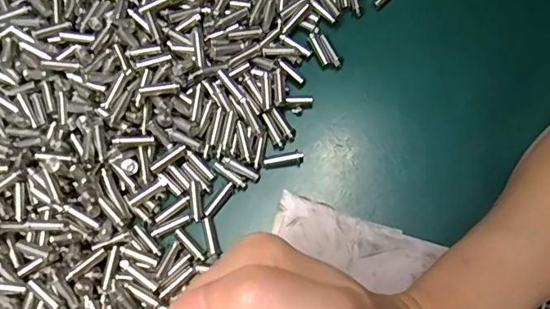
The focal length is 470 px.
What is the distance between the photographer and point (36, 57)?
10.44 inches

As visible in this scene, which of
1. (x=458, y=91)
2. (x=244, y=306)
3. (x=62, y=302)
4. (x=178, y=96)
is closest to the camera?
(x=244, y=306)

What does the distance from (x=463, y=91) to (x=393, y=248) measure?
0.856 feet

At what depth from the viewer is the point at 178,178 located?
250 mm

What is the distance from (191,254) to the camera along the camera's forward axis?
0.237m

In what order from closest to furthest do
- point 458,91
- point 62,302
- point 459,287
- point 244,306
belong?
point 244,306 → point 459,287 → point 62,302 → point 458,91

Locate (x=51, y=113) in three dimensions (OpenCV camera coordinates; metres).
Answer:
(-0.122, -0.022, 0.261)

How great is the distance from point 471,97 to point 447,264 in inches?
11.74

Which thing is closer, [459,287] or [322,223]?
[459,287]

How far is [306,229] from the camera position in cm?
23.5

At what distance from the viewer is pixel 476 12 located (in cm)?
37.7

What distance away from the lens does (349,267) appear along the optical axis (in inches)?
9.03

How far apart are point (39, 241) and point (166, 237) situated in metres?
0.062

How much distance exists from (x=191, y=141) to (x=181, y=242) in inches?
2.06

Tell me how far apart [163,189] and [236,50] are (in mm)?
85

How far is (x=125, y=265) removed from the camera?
23.1cm

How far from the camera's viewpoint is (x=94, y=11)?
0.874ft

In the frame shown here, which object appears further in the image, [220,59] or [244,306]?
[220,59]

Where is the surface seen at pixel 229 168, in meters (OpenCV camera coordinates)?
(-0.024, 0.008, 0.247)

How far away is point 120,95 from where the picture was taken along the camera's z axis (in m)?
0.249

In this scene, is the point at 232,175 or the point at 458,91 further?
the point at 458,91

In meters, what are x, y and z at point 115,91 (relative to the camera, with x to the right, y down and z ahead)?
(-0.082, -0.032, 0.248)

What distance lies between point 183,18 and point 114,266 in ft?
0.459
